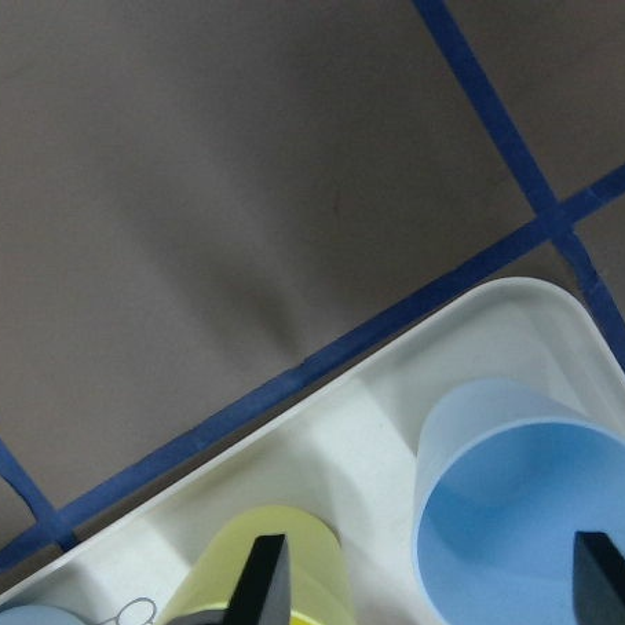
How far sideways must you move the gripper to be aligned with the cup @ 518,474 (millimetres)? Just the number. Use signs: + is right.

44

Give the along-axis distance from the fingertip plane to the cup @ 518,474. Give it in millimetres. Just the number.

102

